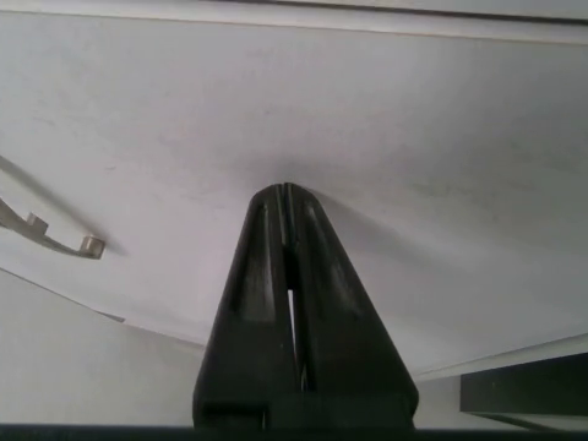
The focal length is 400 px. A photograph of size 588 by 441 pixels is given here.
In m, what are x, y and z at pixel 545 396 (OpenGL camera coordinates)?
(0.315, -0.222, -0.537)

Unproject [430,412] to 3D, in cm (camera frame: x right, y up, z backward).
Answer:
(25.6, -36.4, -78.9)

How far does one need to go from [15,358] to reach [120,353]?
10.59 inches

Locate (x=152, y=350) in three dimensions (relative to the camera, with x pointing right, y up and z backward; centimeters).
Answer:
(-31.0, -28.5, -85.0)

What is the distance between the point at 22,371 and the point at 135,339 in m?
0.282

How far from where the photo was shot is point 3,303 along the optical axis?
93.0cm

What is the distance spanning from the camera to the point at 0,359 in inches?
34.60

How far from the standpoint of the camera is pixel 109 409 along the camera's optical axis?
0.823 m

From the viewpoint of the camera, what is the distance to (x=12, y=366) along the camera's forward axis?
0.871 meters

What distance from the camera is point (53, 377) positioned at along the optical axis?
33.64 inches

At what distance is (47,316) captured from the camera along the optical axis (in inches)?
35.73

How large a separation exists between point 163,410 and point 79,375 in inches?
8.52

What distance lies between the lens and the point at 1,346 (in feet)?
2.920

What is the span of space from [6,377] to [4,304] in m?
0.179

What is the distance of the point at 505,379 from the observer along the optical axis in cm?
64.7

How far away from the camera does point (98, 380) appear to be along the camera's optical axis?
845 millimetres
